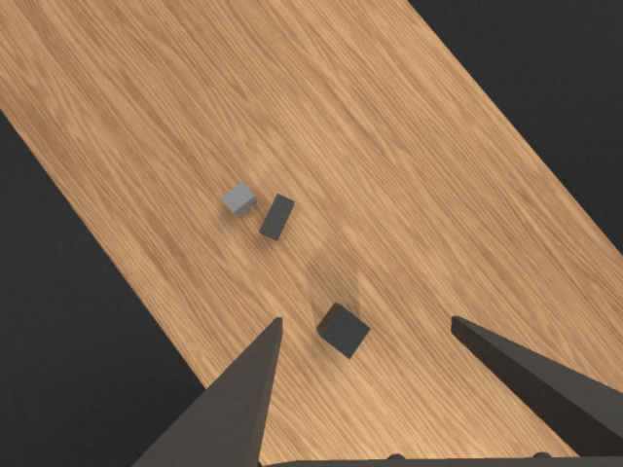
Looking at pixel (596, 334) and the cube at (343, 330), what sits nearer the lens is the cube at (343, 330).
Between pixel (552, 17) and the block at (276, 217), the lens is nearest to the block at (276, 217).
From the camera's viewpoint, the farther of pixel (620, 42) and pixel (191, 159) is pixel (620, 42).
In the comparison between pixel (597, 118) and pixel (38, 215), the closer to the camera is pixel (38, 215).
